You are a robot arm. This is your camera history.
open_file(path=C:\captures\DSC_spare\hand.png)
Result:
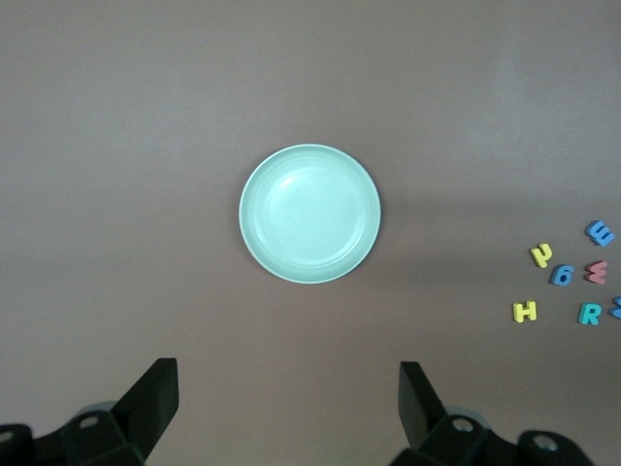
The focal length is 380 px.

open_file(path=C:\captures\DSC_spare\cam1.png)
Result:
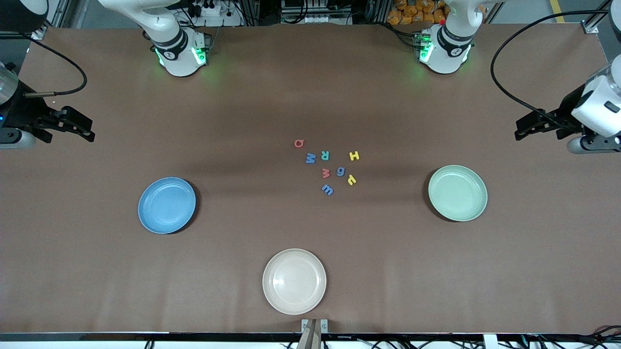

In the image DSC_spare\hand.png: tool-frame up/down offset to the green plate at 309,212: up 6.3 cm
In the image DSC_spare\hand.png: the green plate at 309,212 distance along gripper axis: 39.6 cm
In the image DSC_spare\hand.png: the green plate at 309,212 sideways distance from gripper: right 0.3 cm
